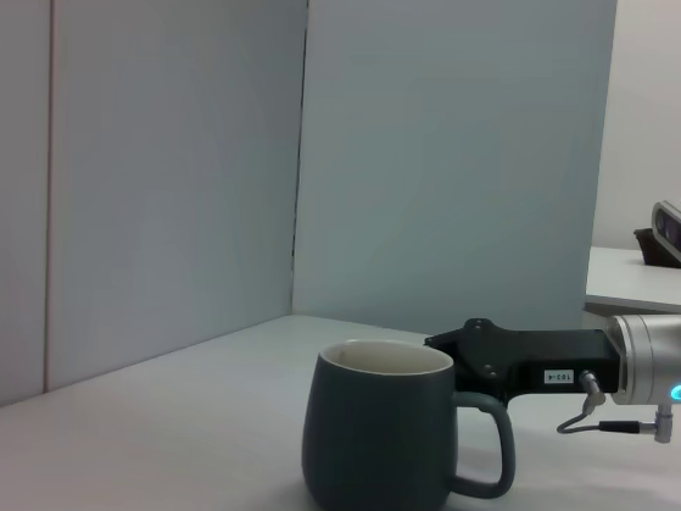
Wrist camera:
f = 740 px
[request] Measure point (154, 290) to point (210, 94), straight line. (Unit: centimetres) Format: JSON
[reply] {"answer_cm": 21.0}
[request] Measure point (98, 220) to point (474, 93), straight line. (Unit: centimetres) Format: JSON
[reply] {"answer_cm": 55.4}
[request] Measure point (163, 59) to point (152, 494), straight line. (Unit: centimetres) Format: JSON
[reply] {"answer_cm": 41.2}
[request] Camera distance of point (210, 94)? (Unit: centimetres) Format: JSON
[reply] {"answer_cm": 76.4}
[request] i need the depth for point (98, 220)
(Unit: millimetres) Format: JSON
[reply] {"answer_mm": 639}
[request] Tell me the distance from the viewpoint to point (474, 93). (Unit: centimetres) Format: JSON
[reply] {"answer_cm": 99.0}
